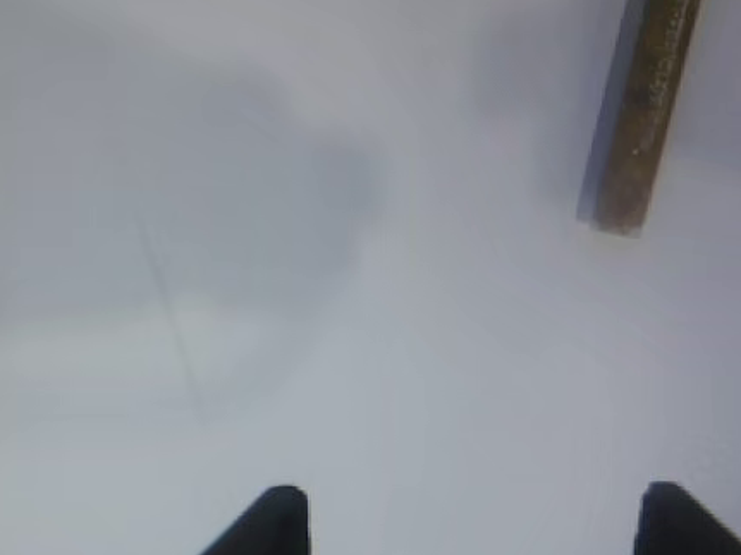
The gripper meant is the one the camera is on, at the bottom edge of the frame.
<question>Along the approach direction, how far is the gold pen past the fingertips?
(A) 12.7 centimetres
(B) 7.3 centimetres</question>
<answer>A</answer>
<question>how much sideways and how much vertical for the gripper to target the gold pen
(A) right: 4.7 centimetres / down: 5.1 centimetres
(B) left: 4.7 centimetres / up: 5.1 centimetres
(C) left: 4.7 centimetres / down: 5.1 centimetres
(D) right: 4.7 centimetres / up: 5.1 centimetres</question>
<answer>D</answer>
